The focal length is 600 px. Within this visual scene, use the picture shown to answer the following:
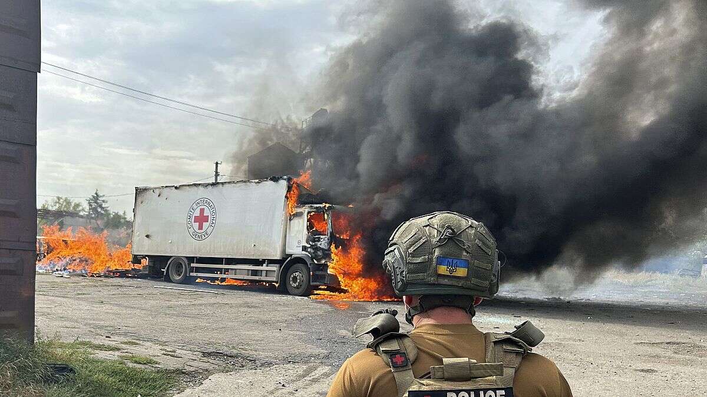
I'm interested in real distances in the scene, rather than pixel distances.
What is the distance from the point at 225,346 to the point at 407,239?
6.43m

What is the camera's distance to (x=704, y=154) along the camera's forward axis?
1561cm

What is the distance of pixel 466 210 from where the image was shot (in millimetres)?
16734

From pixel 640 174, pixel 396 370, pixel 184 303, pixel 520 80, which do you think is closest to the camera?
pixel 396 370

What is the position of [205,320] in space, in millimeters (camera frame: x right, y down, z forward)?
(-2590, 2150, 10477)

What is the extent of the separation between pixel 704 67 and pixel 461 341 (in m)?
16.4

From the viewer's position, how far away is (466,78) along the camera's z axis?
1867 cm

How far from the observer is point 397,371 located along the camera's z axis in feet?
5.47

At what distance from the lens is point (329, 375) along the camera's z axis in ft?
21.3

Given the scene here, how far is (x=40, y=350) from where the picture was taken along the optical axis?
523 centimetres

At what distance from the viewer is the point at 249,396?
5512 millimetres

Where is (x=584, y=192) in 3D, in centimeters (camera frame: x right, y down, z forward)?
(629, -18, 1625)

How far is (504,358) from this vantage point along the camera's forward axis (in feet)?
5.77

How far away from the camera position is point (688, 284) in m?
32.8

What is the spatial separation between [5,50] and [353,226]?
471 inches

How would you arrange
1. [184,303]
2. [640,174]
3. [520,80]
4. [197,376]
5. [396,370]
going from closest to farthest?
1. [396,370]
2. [197,376]
3. [184,303]
4. [640,174]
5. [520,80]

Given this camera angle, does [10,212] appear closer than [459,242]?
No

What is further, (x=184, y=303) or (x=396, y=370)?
(x=184, y=303)

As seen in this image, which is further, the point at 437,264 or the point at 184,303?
the point at 184,303

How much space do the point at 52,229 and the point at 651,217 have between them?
36.6m

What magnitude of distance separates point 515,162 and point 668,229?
5.45 m

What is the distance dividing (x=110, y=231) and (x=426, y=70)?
44083 mm

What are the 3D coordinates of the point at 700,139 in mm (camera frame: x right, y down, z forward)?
(9010, -1531, 15516)
